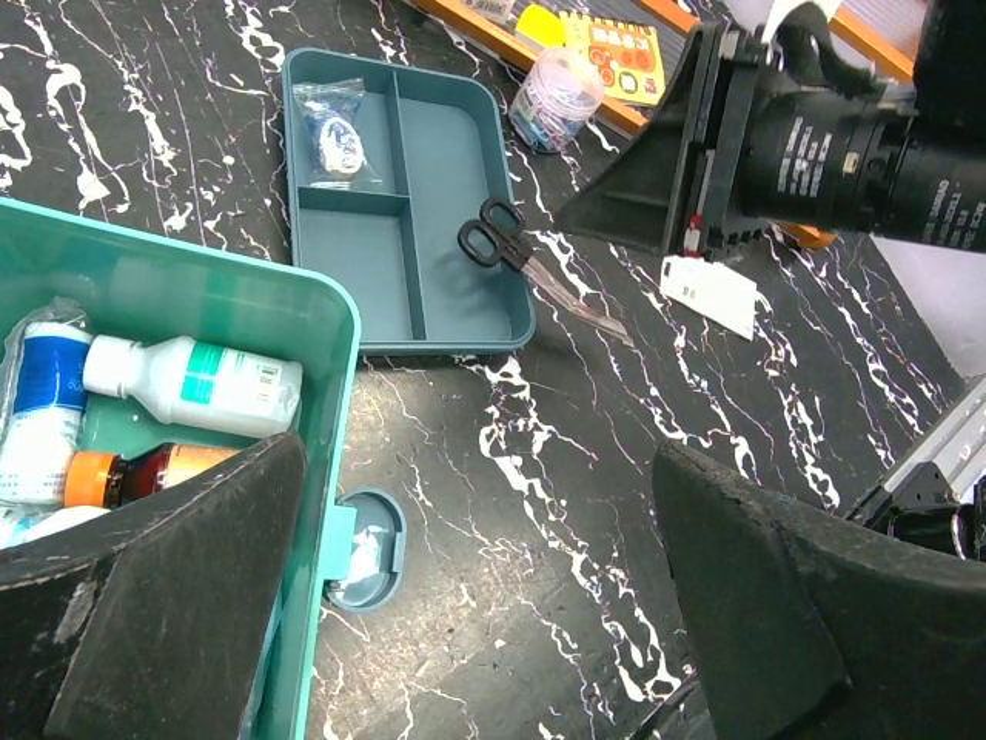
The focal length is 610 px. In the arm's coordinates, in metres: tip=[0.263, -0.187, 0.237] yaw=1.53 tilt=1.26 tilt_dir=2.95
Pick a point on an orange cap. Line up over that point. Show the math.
Orange cap: pixel (90, 466)
Going straight down, the gripper lands at: (360, 509)
Offset right in the image ≈ -0.110 m
Offset up in the image ≈ 0.020 m
Image right, in the arm's axes = (cos(yaw), sin(yaw)) = (cos(1.53), sin(1.53)) = (0.041, 0.999)
Image up, in the arm's axes = (-sin(yaw), cos(yaw)) = (-0.999, 0.041)
Move = offset right × image right + offset up × image up = -0.110 × (0.041, 0.999) + 0.020 × (-0.999, 0.041) = (-0.024, -0.109) m
Goal = tip + move = (0.263, -0.187) + (-0.024, -0.109) = (0.239, -0.296) m
Distance to move = √((-0.024)² + (-0.109)²) = 0.112 m
Already lined up (within 0.02 m)? 0.112 ≥ 0.02, so no
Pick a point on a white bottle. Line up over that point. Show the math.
White bottle: pixel (196, 384)
Going straight down, the gripper lands at: (360, 509)
Offset right in the image ≈ -0.072 m
Offset up in the image ≈ 0.062 m
Image right, in the arm's axes = (cos(yaw), sin(yaw)) = (cos(1.53), sin(1.53)) = (0.041, 0.999)
Image up, in the arm's axes = (-sin(yaw), cos(yaw)) = (-0.999, 0.041)
Move = offset right × image right + offset up × image up = -0.072 × (0.041, 0.999) + 0.062 × (-0.999, 0.041) = (-0.065, -0.069) m
Goal = tip + move = (0.263, -0.187) + (-0.065, -0.069) = (0.198, -0.256) m
Distance to move = √((-0.065)² + (-0.069)²) = 0.095 m
Already lined up (within 0.02 m)? 0.095 ≥ 0.02, so no
